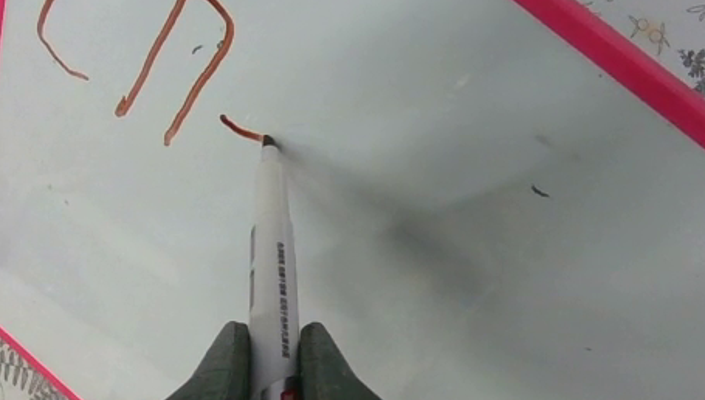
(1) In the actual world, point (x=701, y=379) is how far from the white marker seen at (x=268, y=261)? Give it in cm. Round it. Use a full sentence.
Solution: Between point (x=701, y=379) and the white marker seen at (x=268, y=261), the distance is 10 centimetres.
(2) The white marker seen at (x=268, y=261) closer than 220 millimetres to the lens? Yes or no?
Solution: yes
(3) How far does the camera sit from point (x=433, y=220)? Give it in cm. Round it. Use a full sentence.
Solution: Looking through the camera, point (x=433, y=220) is about 17 centimetres away.
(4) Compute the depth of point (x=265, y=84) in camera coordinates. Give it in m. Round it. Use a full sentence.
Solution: The camera is separated from point (x=265, y=84) by 0.17 metres.
